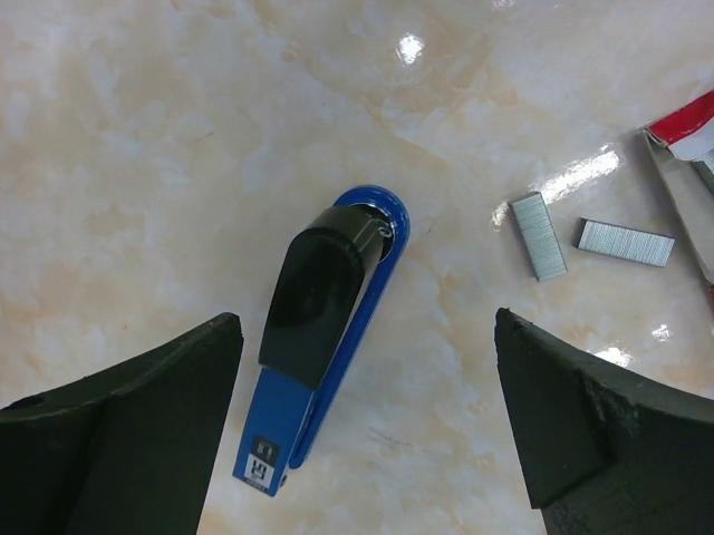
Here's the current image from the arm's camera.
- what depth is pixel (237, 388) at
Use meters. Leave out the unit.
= 0.235
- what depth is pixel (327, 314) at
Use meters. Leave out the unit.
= 0.145
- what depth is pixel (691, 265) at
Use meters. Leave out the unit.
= 0.177
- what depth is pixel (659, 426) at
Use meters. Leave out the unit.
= 0.063
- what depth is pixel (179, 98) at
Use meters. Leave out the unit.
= 0.206
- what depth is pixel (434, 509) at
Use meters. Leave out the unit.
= 0.227
